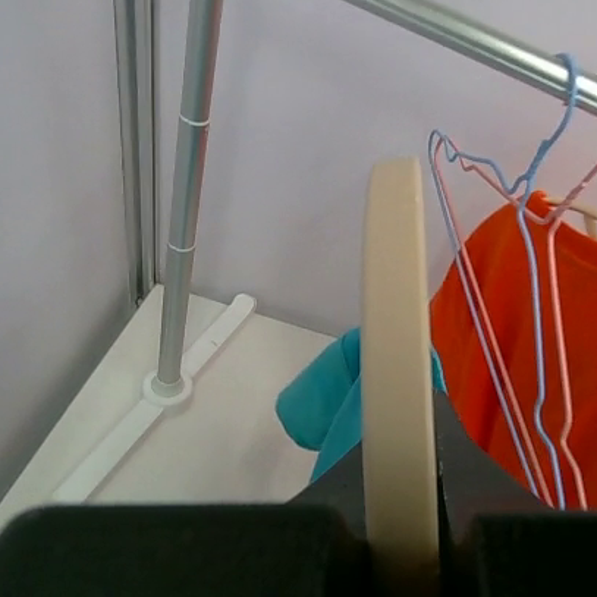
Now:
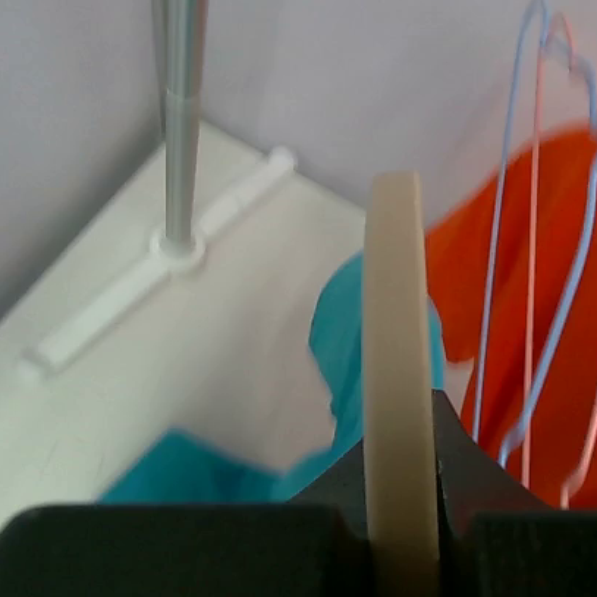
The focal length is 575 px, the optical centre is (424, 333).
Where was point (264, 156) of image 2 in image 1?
[227, 305]
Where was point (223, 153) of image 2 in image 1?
[195, 305]
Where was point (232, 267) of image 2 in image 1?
[217, 399]
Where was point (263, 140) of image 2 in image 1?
[223, 293]
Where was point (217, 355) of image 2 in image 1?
[219, 475]
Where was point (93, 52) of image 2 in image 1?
[84, 238]
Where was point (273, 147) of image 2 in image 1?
[234, 296]
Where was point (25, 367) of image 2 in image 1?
hidden
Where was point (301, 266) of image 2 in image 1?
[277, 387]
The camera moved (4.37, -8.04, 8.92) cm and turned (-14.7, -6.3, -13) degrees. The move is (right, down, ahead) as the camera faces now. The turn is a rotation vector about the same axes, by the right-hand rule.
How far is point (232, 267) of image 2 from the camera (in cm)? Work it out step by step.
In image 1: (217, 399)
Lens distortion: small
Corrected for the turn = (217, 399) rotated by (14.7, 6.3, 13) degrees = (291, 211)
Parallax in x = 291 - 232 = 59 px
Pixels from centre = 291 - 424 = -133 px
Depth = (focal length * move right - pixels from centre * move ahead) / parallax = (575 * 4.37 - (-133) * 8.92) / 59 = (2512.75 - (-1186.36)) / 59 = 3699.11 / 59 = 62.7 cm
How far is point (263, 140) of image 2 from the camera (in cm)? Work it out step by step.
In image 1: (223, 293)
Lens distortion: small
Corrected for the turn = (223, 293) rotated by (14.7, 6.3, 13) degrees = (313, 104)
Parallax in x = 313 - 263 = 50 px
Pixels from centre = 313 - 424 = -111 px
Depth = (focal length * move right - pixels from centre * move ahead) / parallax = (575 * 4.37 - (-111) * 8.92) / 50 = (2512.75 - (-990.12)) / 50 = 3502.87 / 50 = 70.1 cm
